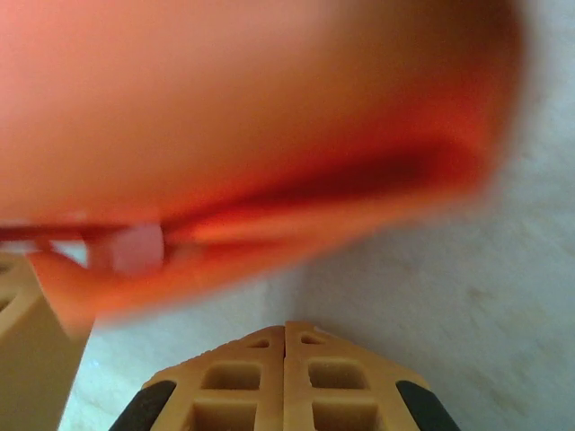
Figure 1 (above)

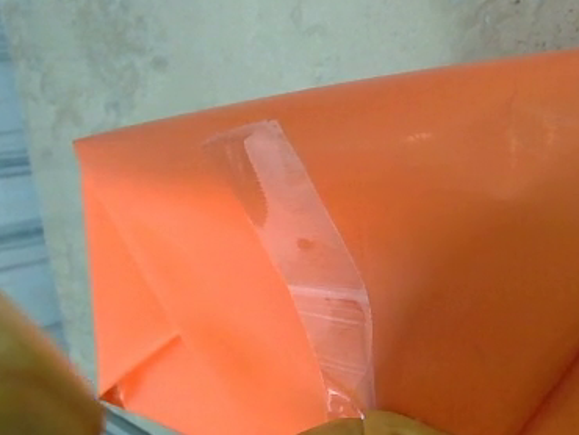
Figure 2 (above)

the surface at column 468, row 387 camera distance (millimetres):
76
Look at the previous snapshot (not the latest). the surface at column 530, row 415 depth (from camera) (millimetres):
68
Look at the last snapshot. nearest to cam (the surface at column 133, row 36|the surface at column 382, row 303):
surface at column 382, row 303
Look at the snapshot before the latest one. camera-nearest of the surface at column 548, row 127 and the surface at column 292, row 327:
surface at column 548, row 127
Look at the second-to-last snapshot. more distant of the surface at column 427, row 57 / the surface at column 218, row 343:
surface at column 218, row 343
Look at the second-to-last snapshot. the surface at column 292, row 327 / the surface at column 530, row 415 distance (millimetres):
51
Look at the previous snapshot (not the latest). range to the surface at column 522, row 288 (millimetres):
68
